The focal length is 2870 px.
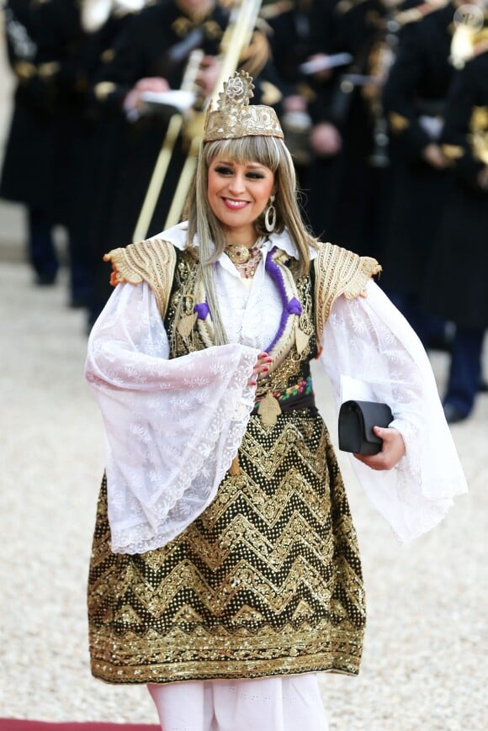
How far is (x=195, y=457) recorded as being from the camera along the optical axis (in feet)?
18.2

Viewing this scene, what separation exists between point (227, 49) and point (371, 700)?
5712 millimetres

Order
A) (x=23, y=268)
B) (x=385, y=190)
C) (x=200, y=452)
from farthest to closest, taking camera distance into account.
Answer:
(x=23, y=268) > (x=385, y=190) > (x=200, y=452)

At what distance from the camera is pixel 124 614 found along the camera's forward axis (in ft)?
18.6

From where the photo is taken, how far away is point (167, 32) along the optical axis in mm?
13619

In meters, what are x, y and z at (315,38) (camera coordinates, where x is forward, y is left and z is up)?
(17.47, -0.44, 2.00)

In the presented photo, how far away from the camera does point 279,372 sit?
5754mm

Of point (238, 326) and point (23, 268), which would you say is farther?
point (23, 268)

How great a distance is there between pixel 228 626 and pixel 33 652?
2.26 metres

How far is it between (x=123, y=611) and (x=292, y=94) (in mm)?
9837

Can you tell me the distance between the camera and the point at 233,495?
5.67 m

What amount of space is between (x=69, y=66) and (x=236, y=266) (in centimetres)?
1223

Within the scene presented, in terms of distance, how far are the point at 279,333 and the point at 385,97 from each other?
8.63 metres

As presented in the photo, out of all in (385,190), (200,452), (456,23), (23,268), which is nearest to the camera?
(200,452)

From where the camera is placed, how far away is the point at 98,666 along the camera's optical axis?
580cm

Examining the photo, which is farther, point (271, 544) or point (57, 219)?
point (57, 219)

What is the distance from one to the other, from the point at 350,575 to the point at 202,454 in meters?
0.63

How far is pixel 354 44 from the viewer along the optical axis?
17.0 m

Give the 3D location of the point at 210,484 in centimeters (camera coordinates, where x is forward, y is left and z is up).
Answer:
(560, 6, -23)

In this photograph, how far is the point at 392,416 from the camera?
581 centimetres

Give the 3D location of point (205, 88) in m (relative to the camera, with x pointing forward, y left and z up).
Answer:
(12.45, 0.17, 1.20)

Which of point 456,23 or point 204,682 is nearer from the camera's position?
point 204,682

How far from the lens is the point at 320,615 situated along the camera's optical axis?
5.83 m
